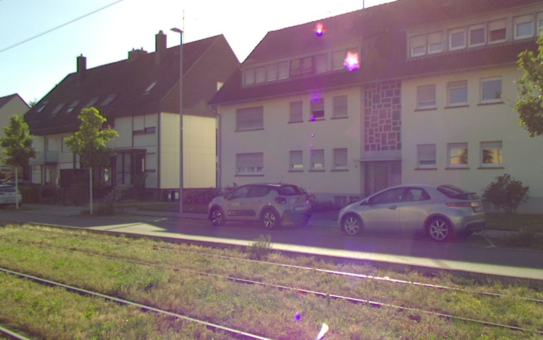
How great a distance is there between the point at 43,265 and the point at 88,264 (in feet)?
2.68

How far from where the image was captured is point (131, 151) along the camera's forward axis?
135 feet

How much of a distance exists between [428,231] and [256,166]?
62.5 feet

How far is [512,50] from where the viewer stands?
21.6m

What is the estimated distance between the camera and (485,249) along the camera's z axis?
1242 centimetres

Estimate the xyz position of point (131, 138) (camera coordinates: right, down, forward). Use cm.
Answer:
(-1030, -230, 4119)

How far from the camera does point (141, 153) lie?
129 ft

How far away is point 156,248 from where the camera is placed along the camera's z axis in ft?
42.7

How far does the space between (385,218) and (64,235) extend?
9.34 m

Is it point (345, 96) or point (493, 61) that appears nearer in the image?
point (493, 61)

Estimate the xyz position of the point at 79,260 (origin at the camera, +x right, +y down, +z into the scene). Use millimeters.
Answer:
(-3641, 1667, 10636)

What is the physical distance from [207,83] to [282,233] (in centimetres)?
2601

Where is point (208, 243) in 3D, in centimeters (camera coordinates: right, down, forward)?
(-159, 181, 1400)

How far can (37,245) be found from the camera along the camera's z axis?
14.0 metres

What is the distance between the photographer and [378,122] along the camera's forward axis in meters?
26.5

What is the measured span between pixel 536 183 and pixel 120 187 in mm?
28928

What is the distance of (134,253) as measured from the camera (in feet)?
38.5

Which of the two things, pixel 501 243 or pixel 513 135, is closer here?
pixel 501 243

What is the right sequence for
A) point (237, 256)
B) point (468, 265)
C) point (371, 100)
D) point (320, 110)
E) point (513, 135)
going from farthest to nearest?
point (320, 110), point (371, 100), point (513, 135), point (237, 256), point (468, 265)

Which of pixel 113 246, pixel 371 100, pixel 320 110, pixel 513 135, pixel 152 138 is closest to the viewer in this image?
pixel 113 246

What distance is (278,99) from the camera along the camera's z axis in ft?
98.1

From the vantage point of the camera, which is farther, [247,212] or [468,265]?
[247,212]

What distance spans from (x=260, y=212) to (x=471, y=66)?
1116 centimetres
